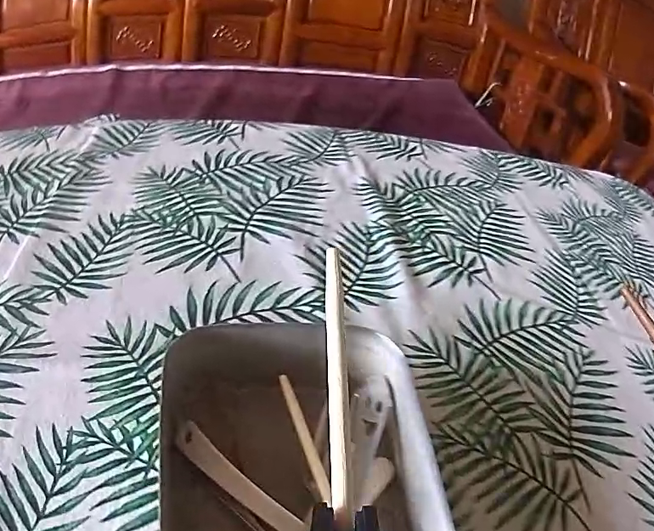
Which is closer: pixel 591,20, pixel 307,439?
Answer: pixel 307,439
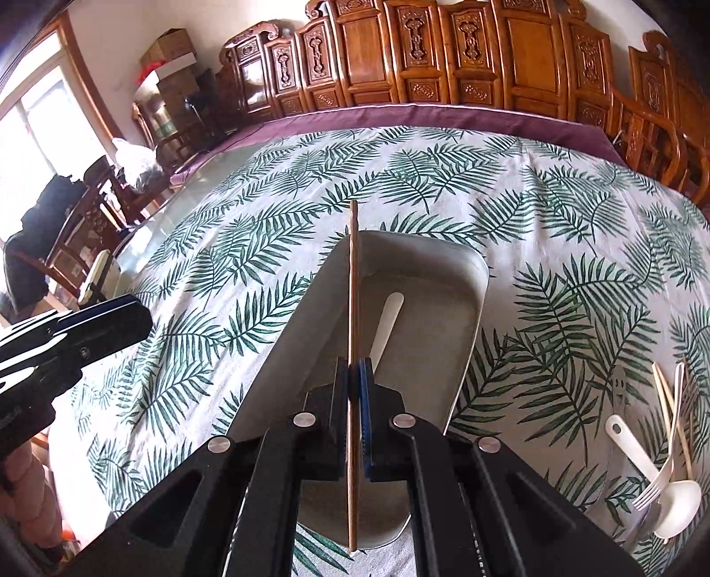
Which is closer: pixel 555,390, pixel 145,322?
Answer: pixel 145,322
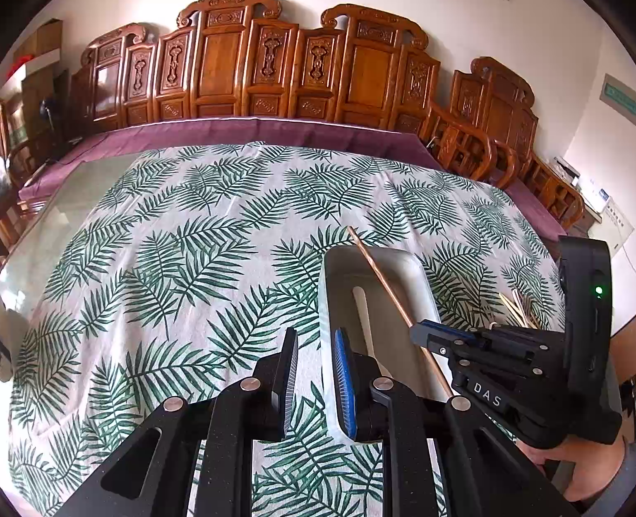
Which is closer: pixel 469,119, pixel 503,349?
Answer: pixel 503,349
